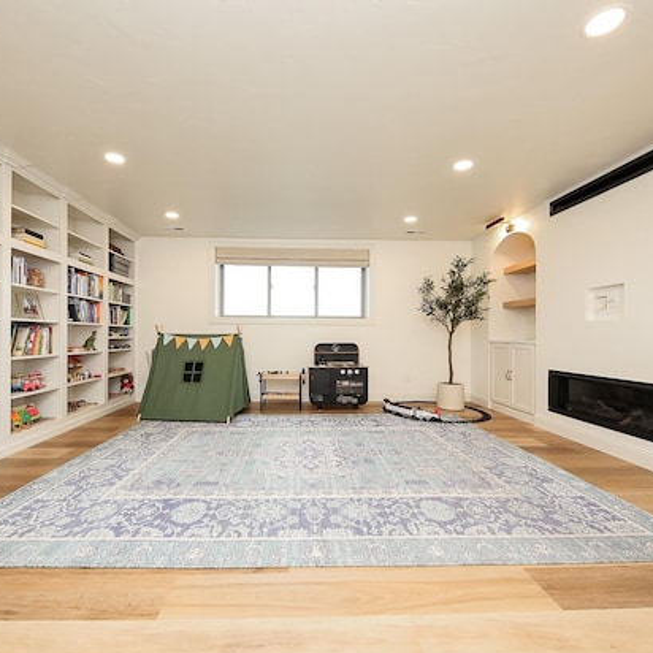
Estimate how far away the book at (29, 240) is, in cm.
315.3
